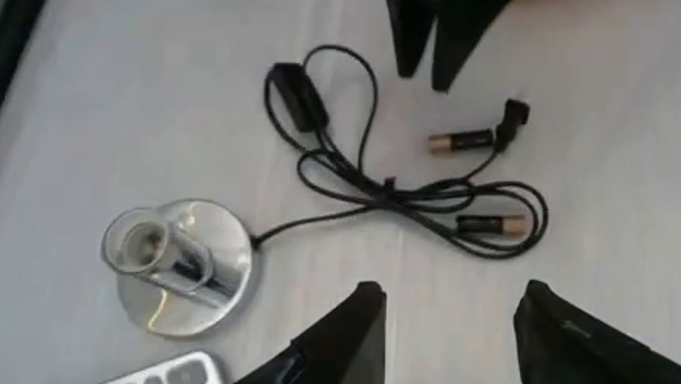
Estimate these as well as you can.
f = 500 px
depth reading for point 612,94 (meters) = 0.373
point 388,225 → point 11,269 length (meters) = 0.279
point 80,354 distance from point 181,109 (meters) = 0.197
